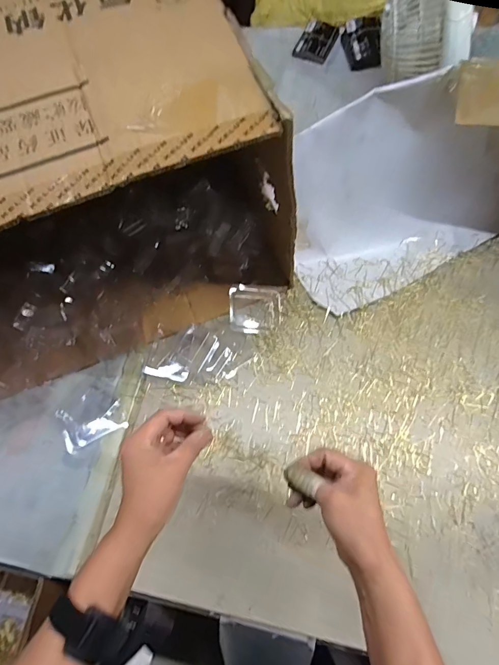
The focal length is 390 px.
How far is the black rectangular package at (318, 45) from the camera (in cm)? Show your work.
Endpoints: (324, 22), (305, 60)
Actual span ≈ 10.0 cm
Span in pixels = √((324 − 305)² + (60 − 22)²) = 42 px
Distance = focal length × actual span ÷ span in pixels = 390 × 10.0 ÷ 42 = 92.9 cm
